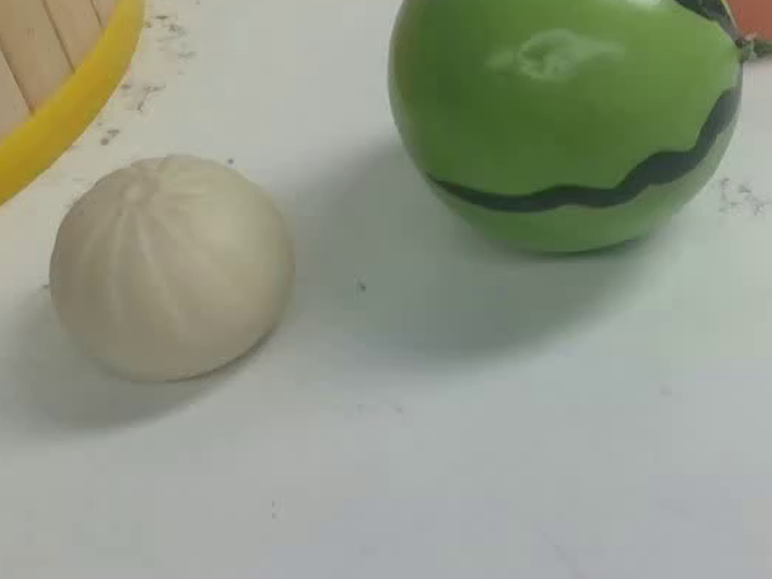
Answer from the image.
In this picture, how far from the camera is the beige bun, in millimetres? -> 271
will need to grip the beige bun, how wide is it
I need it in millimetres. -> 50
